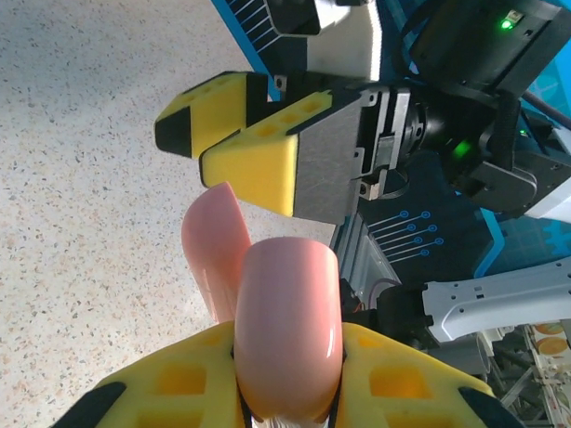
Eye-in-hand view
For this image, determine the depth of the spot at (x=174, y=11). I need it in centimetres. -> 48.4 cm.
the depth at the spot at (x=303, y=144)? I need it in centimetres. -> 14.1 cm.
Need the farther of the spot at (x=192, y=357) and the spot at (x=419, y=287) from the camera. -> The spot at (x=419, y=287).
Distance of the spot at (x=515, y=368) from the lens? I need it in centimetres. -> 343.4 cm.
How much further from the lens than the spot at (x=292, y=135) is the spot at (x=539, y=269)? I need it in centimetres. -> 27.0 cm.
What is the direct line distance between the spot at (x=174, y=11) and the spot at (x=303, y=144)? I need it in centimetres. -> 45.1 cm.
